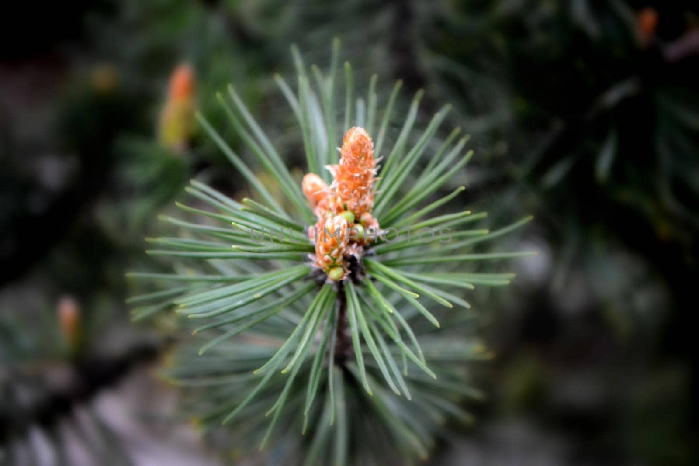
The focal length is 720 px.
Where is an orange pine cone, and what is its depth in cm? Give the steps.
Location: (356, 171)
Opposite edges: (356, 126), (356, 216)
Apparent span = 216 − 126 = 90 px
True span ≈ 1.9 cm
Depth = focal length × true span ÷ apparent span = 720 × 1.9 ÷ 90 = 15.2 cm
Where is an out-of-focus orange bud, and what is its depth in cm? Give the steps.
Location: (178, 111)
Opposite edges: (173, 150), (185, 63)
Apparent span = √((185 − 173)² + (150 − 63)²) = 88 px
True span ≈ 2.9 cm
Depth = focal length × true span ÷ apparent span = 720 × 2.9 ÷ 88 = 23.7 cm
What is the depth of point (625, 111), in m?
0.224
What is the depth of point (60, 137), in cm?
29.8
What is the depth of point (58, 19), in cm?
31.6
